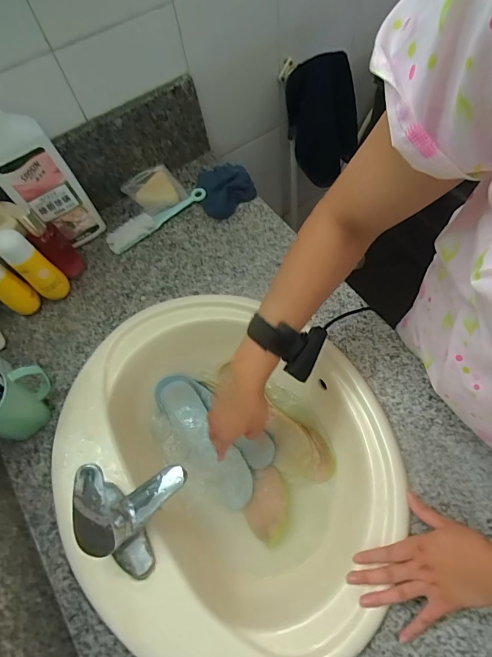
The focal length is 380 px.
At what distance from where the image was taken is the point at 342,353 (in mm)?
587

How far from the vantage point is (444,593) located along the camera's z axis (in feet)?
1.352

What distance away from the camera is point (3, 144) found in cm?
53.2

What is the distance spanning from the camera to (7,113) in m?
0.550

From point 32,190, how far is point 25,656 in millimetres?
588

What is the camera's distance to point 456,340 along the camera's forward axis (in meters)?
0.399

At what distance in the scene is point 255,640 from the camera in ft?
1.444

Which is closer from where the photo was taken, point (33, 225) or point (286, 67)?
point (33, 225)

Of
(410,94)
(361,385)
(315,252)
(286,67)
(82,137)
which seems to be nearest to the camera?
(410,94)

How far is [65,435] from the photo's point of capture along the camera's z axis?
1.881 ft

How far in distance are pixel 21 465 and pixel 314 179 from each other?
78.0 centimetres

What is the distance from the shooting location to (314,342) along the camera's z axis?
0.470 meters

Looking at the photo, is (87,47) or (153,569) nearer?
(153,569)

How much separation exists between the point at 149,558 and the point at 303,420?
0.298 m

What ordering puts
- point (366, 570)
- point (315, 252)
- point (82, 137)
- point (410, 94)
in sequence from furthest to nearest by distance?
point (82, 137), point (366, 570), point (315, 252), point (410, 94)

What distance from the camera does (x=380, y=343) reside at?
588mm

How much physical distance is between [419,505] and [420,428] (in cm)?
10.5

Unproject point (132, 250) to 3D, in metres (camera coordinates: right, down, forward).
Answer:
(-0.203, -0.141, 0.711)

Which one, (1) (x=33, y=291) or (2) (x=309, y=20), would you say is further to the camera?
(2) (x=309, y=20)

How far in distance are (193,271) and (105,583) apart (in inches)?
18.38

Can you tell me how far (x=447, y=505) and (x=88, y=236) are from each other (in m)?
0.718

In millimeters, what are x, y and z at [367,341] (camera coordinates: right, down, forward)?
(192, 20, 592)

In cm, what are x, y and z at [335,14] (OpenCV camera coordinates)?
(20.5, -70.9, 86.3)
